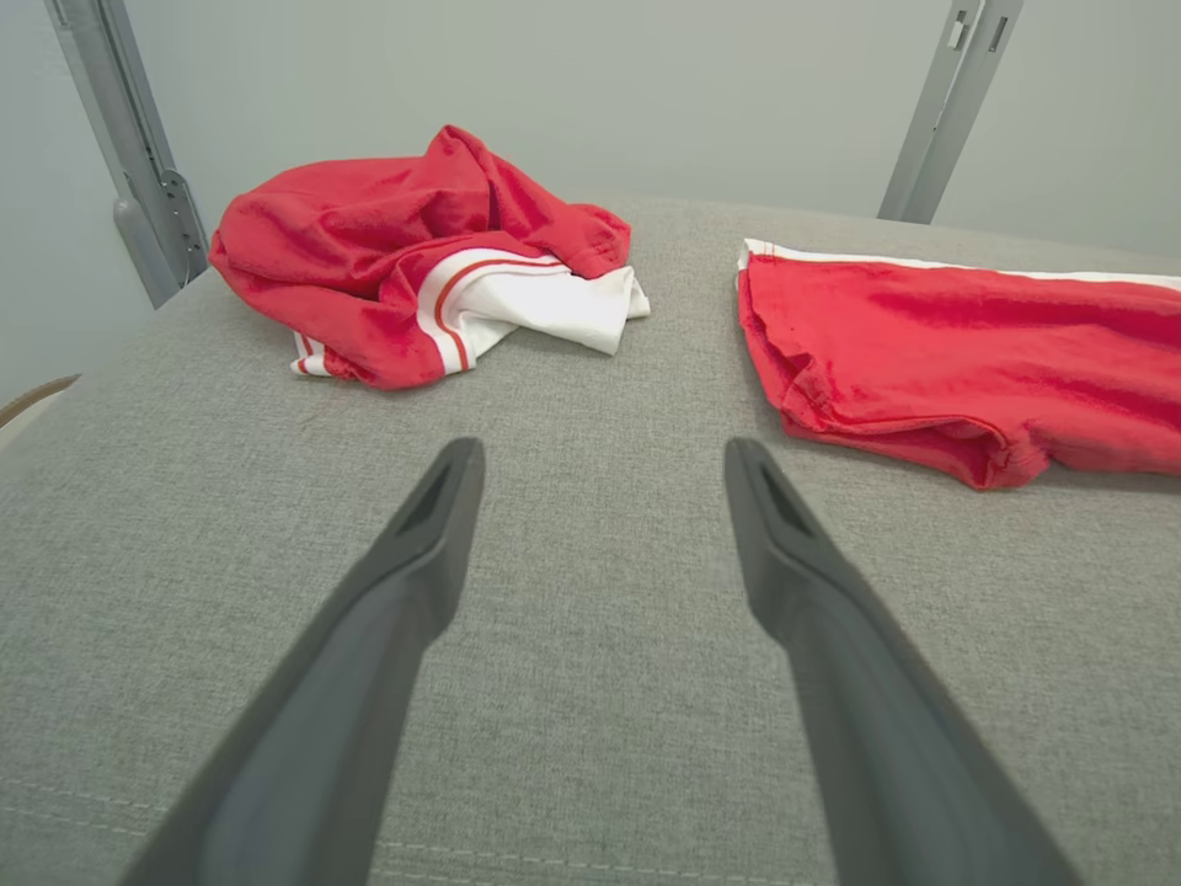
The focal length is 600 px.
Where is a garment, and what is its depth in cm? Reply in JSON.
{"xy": [407, 256], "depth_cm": 29.6}
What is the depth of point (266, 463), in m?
0.248
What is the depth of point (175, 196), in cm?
83.2
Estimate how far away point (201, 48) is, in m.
0.726
